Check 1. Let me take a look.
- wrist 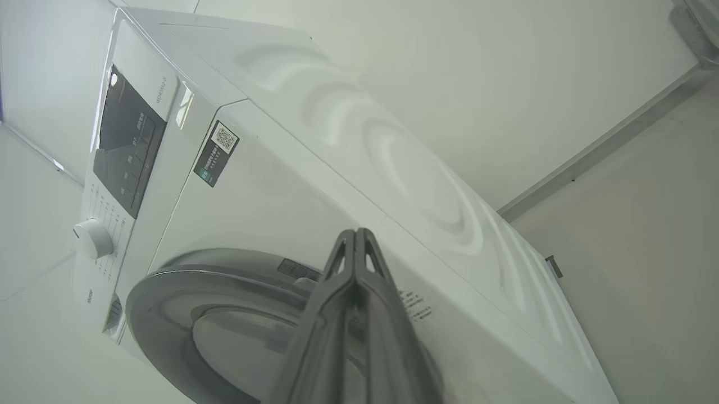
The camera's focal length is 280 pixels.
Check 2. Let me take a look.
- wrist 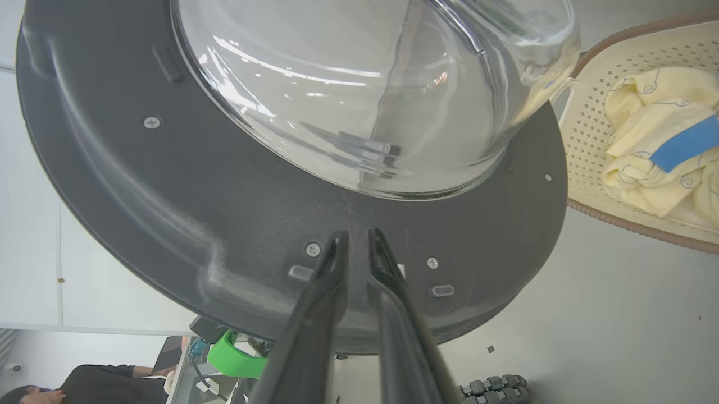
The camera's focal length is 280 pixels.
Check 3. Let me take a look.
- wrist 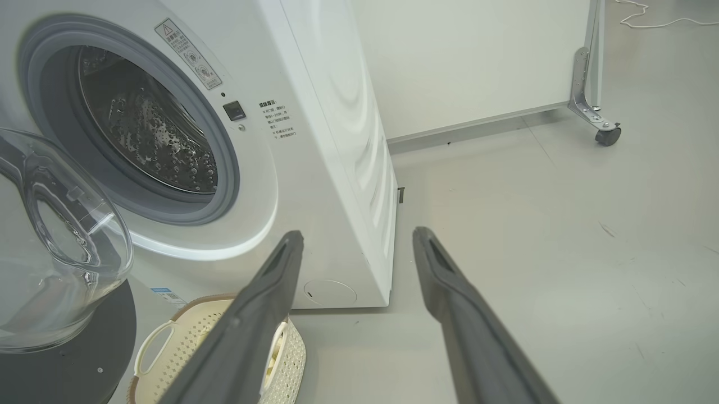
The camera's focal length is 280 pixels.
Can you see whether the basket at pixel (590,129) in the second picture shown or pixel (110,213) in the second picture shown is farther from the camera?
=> basket at pixel (590,129) in the second picture shown
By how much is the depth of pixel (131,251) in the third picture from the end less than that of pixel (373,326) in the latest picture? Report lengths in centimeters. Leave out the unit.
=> 21.6
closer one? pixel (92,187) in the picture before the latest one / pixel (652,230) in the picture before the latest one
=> pixel (92,187) in the picture before the latest one
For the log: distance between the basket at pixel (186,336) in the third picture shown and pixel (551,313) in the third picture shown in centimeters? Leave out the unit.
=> 71.4
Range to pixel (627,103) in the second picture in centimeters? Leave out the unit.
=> 39.1
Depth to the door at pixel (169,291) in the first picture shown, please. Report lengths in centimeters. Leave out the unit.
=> 32.8
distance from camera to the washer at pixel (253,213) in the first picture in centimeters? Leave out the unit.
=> 27.7
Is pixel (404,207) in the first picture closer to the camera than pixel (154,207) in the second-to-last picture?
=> Nope
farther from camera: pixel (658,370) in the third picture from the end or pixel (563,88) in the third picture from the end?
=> pixel (563,88) in the third picture from the end
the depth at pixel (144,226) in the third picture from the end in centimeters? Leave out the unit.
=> 32.3
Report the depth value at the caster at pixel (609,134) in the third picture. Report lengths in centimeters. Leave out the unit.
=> 73.7
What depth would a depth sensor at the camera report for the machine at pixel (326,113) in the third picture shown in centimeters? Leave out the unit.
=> 37.3
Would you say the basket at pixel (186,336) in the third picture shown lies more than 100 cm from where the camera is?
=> Nope
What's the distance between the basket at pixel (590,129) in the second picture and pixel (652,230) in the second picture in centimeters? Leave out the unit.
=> 16.7
